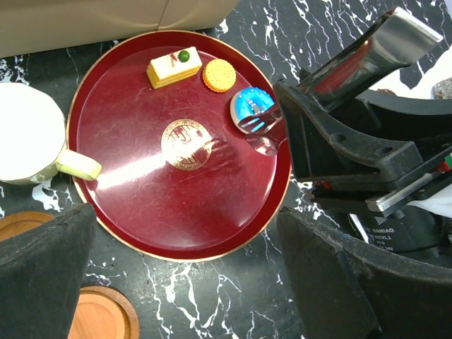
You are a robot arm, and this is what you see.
### From the tips of the fingers, how far forward along the approach axis is the round yellow biscuit, in inches?
11.7

### How far must I translate sideways so my jaws align with the round yellow biscuit, in inches? Positive means right.
1.7

### Say whether the arm needs to shift left or right to align with the yellow layered cake slice.
left

### How much farther forward along the gripper's axis is the yellow layered cake slice than the fingertips, in inches?
10.6

